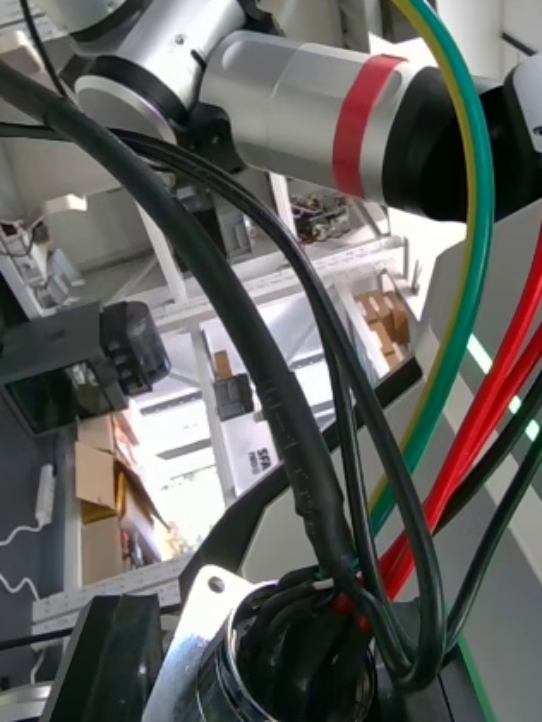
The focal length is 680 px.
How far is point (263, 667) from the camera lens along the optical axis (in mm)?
89

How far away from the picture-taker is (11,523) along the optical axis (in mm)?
2545

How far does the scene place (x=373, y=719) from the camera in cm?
8.9

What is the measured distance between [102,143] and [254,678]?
0.073 metres

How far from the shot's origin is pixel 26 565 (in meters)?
2.609

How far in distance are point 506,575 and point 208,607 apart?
0.105m

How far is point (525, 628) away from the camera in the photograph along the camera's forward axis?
0.543 feet

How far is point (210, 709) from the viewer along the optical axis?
3.46 inches

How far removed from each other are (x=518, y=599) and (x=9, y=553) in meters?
2.597

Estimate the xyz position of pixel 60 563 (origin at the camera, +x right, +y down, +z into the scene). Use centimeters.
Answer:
(-83.3, 80.1, 273.9)

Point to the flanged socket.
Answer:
(261, 715)

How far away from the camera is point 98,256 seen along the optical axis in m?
3.281

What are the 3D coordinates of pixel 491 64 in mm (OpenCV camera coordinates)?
(1025, -1383, 3009)

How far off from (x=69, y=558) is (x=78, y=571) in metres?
0.063

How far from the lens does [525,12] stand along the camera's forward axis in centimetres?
285.6
